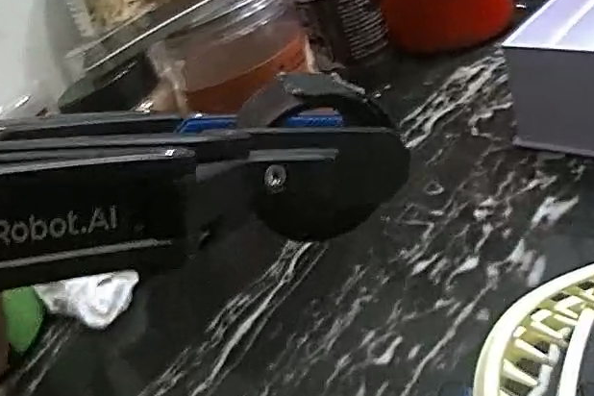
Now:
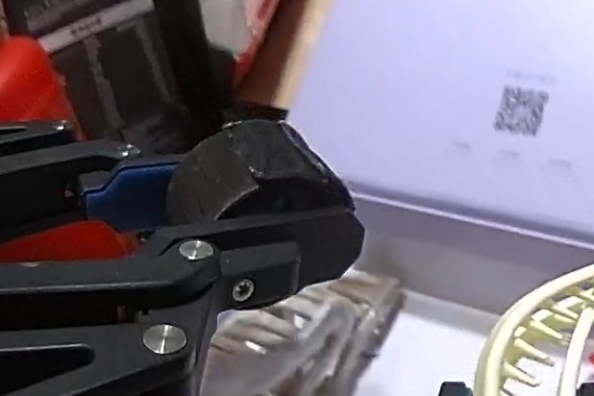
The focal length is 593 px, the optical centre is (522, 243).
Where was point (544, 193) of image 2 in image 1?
out of view
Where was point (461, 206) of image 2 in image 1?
out of view
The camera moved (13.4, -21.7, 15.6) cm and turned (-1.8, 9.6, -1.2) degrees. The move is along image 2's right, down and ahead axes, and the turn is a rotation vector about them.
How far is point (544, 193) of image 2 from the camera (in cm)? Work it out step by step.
Match in image 1: out of view, so can't triangulate
Estimated depth ≈ 22.0 cm
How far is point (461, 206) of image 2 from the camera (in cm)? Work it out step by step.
Match in image 1: out of view, so can't triangulate
Estimated depth ≈ 22.7 cm
